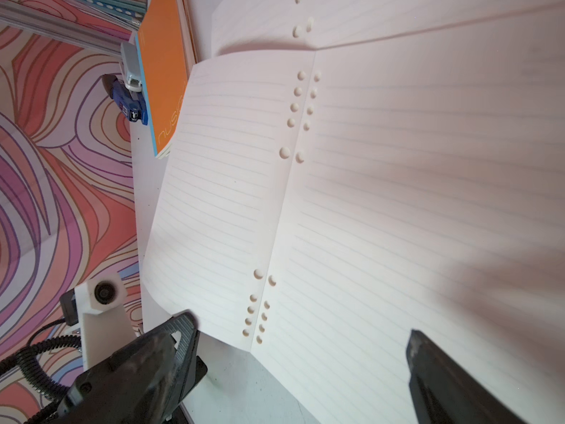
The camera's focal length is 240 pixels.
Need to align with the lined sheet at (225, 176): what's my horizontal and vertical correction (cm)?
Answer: Left 5.8 cm, up 2.1 cm.
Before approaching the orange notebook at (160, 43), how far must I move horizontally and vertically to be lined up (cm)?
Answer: Left 18.8 cm, up 13.0 cm.
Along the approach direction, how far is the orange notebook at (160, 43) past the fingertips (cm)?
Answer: About 33.4 cm.
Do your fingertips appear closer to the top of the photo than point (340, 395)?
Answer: Yes.
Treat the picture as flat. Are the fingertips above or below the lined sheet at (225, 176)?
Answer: Below.
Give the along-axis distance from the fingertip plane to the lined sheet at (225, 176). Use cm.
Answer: About 12.7 cm.
